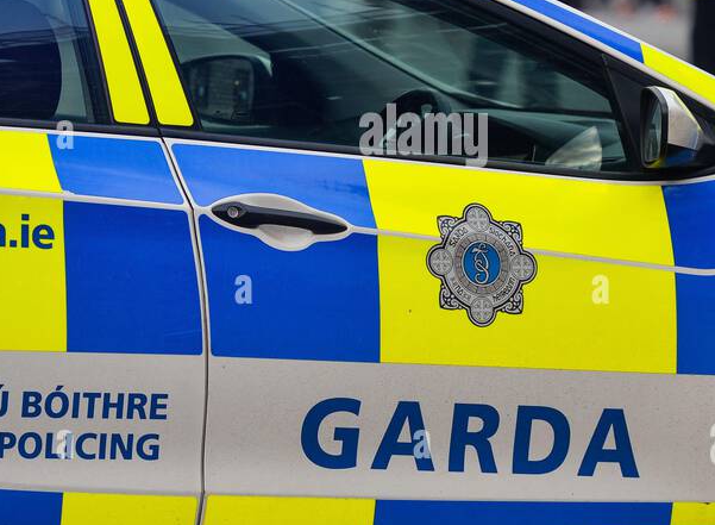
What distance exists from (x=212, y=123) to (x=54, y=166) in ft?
1.03

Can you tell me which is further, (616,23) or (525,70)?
(616,23)

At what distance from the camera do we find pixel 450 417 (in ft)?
16.0

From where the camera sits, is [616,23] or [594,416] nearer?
[594,416]

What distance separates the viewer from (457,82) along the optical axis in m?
5.08

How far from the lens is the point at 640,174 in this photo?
5.03m

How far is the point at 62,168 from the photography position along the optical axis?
4.75m

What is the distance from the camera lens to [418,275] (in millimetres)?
4825

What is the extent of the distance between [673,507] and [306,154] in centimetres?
95

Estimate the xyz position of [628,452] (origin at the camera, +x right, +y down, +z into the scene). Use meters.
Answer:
(0.50, 0.35, 4.96)

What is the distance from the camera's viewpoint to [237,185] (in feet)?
15.8

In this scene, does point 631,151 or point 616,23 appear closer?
point 631,151

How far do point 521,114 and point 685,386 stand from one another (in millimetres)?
599

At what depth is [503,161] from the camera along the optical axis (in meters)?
4.99

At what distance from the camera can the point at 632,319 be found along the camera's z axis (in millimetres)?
4923

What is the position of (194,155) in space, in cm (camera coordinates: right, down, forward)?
(-29, -19, 483)

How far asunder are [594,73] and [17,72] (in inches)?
43.2

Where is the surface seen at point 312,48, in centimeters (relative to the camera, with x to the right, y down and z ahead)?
(-8, -40, 504)

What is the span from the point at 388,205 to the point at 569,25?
21.9 inches

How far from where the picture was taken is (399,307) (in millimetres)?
4812

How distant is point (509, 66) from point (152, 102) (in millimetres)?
709
